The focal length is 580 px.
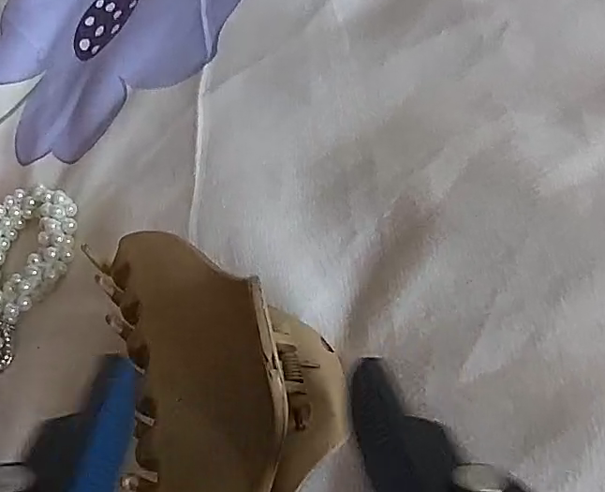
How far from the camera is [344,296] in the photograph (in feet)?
0.505

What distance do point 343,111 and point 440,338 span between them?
82mm

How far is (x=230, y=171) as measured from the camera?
0.620 feet

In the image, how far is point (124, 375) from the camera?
10.9 cm

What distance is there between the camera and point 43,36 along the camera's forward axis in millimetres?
268

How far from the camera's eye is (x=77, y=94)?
0.249 metres

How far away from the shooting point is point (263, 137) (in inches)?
7.51

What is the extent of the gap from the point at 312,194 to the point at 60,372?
9.9 cm

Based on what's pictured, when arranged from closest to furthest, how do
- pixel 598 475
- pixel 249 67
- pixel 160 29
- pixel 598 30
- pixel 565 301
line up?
pixel 598 475, pixel 565 301, pixel 598 30, pixel 249 67, pixel 160 29

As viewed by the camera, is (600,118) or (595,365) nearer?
(595,365)

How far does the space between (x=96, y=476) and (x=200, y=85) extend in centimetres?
16.5

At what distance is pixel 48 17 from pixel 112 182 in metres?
0.128

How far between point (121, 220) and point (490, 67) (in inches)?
5.36

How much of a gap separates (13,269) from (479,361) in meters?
0.174

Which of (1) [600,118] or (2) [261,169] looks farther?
(2) [261,169]

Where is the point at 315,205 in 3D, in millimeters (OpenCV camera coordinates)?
(4, -12, 171)

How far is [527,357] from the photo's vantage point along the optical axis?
4.96 inches

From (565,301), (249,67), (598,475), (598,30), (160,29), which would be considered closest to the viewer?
(598,475)

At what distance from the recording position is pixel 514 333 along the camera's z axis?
0.130 m

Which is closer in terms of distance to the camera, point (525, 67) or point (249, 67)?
point (525, 67)

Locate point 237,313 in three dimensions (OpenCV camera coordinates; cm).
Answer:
(-1.4, 1.5, 12.8)

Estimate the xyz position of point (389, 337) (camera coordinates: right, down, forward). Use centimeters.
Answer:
(2.2, 2.3, 14.3)

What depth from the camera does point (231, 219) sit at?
0.589ft
